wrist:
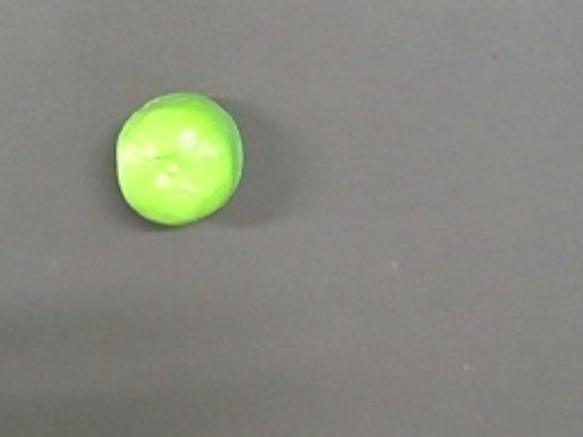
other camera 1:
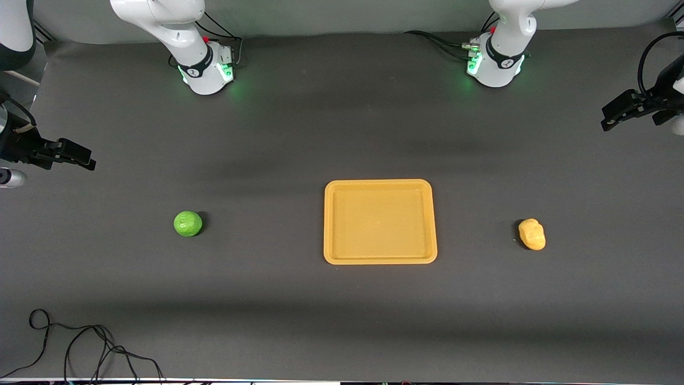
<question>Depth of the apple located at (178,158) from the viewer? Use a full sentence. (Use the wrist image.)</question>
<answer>The depth of the apple located at (178,158) is 19.5 inches.</answer>
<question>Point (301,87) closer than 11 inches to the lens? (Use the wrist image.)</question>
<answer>no</answer>
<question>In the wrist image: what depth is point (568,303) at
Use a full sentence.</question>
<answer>Point (568,303) has a depth from the camera of 23.1 inches.</answer>
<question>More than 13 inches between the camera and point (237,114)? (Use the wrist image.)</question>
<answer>yes</answer>
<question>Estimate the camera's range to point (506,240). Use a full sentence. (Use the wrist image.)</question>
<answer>Looking through the camera, point (506,240) is about 22.7 inches away.</answer>
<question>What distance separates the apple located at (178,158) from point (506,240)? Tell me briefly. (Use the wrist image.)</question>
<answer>Straight-line distance, the apple located at (178,158) to point (506,240): 8.8 inches.</answer>
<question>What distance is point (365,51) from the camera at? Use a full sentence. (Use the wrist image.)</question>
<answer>The camera is separated from point (365,51) by 21.7 inches.</answer>
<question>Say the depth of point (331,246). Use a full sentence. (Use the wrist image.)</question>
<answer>The camera is separated from point (331,246) by 22.6 inches.</answer>
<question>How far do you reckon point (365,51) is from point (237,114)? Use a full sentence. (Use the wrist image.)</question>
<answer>The vector from point (365,51) to point (237,114) has a length of 3.5 inches.</answer>
